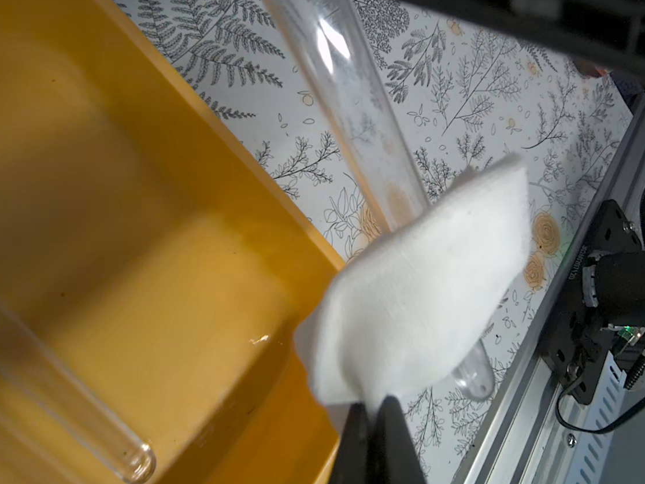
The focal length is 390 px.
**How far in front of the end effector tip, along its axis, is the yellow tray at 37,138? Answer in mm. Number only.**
109

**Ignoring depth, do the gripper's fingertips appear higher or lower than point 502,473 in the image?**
higher

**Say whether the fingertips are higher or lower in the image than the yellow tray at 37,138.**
lower

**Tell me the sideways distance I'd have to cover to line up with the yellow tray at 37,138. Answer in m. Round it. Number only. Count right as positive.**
-0.15

